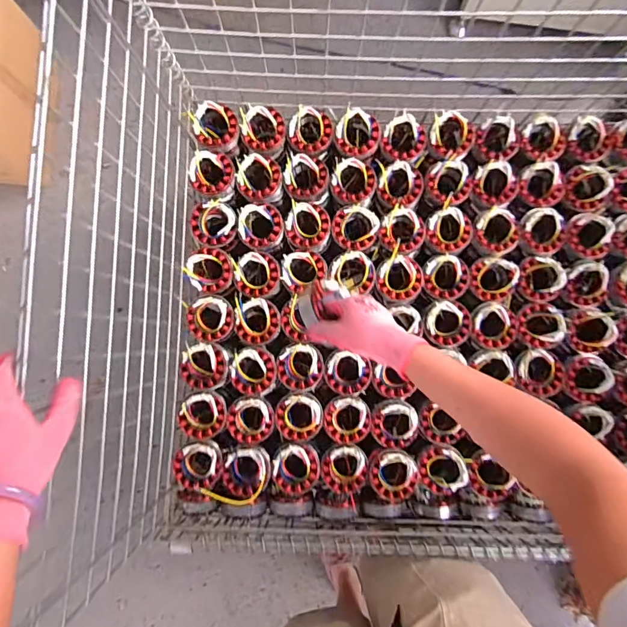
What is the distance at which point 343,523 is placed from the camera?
2.635ft

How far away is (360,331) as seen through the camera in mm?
488

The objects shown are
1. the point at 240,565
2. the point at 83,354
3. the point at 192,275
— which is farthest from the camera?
the point at 240,565

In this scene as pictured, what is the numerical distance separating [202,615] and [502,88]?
1430 millimetres

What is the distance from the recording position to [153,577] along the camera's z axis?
1185 mm

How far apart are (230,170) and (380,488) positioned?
647 millimetres

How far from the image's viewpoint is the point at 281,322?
821 mm

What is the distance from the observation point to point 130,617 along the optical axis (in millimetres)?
1187

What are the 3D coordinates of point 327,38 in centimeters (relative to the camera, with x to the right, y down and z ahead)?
(2.0, -40.2, 63.6)

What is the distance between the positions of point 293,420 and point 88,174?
52.7 centimetres

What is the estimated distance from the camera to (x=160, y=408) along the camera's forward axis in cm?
71.8

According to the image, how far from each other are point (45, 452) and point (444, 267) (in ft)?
2.428

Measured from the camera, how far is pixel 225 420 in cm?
80.7

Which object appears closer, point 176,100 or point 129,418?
point 129,418

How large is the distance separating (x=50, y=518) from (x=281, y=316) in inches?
19.15

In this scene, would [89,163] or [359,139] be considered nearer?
[89,163]

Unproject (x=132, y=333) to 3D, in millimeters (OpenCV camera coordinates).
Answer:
(-253, 27, 608)

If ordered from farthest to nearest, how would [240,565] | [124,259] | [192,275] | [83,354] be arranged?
[240,565] → [192,275] → [124,259] → [83,354]

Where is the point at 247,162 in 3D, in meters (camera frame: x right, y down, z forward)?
(-0.125, -0.284, 0.820)

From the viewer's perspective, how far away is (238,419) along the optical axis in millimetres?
825

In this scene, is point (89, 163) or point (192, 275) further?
point (192, 275)

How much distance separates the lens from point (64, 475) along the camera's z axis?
455 millimetres

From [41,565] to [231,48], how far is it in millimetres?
707
